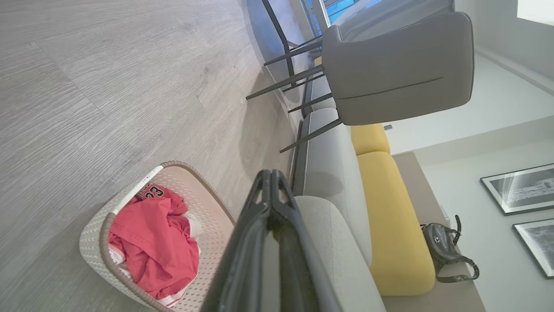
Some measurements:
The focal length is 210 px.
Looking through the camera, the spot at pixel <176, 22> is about 0.770 m away.
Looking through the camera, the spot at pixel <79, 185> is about 0.391 m away.
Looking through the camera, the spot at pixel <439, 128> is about 2.390 m away.
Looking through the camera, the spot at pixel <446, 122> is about 2.394 m away.
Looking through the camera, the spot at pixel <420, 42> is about 0.759 m away.
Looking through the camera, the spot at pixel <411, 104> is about 0.913 m away.
